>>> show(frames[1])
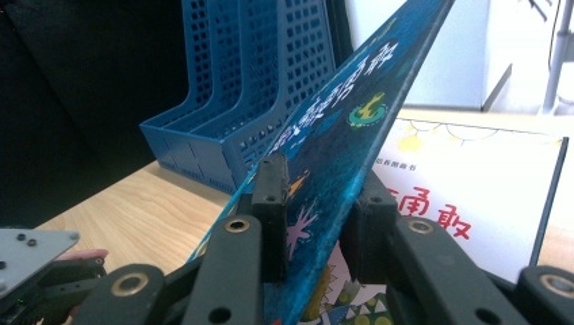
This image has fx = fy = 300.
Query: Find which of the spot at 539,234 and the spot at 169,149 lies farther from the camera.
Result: spot at 169,149
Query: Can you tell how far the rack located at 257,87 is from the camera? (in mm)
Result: 495
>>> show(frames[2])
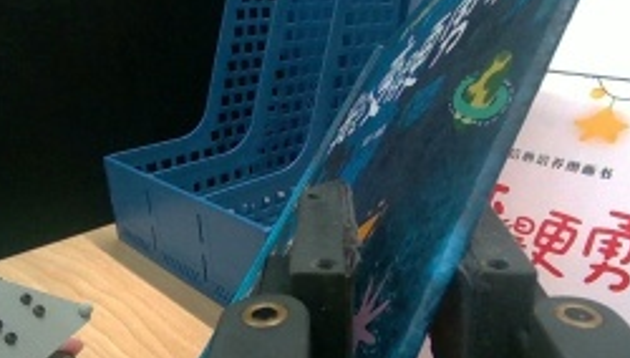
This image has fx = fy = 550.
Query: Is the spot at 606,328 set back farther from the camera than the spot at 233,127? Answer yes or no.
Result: no
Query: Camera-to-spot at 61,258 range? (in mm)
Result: 545
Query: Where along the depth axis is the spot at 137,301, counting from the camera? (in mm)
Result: 465
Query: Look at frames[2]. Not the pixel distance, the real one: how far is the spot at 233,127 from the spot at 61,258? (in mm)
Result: 228
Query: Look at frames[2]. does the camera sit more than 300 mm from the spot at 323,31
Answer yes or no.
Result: yes
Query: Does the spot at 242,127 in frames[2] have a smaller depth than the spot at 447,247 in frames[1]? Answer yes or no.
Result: no
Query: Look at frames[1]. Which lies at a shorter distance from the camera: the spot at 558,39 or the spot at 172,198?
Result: spot at 172,198
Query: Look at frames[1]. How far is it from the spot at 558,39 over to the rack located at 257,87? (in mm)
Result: 1646
